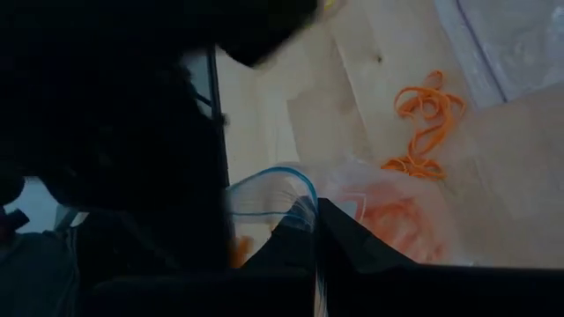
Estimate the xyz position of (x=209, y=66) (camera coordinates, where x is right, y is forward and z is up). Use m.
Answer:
(-0.130, 0.499, 0.165)

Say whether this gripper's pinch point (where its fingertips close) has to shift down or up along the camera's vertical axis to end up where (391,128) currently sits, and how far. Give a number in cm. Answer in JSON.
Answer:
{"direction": "up", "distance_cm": 5.1}

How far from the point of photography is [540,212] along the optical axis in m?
0.207

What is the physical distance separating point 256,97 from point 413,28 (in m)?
0.216

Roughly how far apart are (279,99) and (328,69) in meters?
0.076

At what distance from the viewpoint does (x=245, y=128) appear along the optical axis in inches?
16.23

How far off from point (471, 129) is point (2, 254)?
0.850 meters

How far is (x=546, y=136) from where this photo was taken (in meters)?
0.214

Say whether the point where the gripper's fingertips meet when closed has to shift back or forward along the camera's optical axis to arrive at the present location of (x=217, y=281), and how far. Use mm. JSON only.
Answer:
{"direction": "back", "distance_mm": 76}

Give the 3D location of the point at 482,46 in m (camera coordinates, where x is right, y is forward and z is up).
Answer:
(0.179, 0.252, 0.102)

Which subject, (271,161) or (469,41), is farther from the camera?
(271,161)

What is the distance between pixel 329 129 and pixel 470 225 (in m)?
0.166

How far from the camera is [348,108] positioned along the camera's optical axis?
0.320 metres

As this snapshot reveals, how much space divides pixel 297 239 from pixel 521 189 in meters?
0.233

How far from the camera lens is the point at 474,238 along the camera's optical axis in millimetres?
227

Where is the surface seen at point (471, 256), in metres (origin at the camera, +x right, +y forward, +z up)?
(0.152, 0.226, -0.078)

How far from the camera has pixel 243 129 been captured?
0.413 m

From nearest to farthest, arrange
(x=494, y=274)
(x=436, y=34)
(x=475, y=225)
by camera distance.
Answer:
(x=494, y=274), (x=475, y=225), (x=436, y=34)

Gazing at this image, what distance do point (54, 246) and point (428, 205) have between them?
2.598 ft

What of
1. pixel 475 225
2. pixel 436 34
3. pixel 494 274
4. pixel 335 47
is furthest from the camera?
pixel 335 47

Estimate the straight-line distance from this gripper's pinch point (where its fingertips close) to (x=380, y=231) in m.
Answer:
0.187

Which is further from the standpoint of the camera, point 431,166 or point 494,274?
point 431,166

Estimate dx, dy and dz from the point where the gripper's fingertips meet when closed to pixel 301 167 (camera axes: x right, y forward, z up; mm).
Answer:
(12, 231, 9)

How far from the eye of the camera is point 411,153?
0.269 metres

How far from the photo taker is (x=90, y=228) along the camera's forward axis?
68.0 centimetres

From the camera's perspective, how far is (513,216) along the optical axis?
21.6cm

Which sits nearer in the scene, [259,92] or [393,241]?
[393,241]
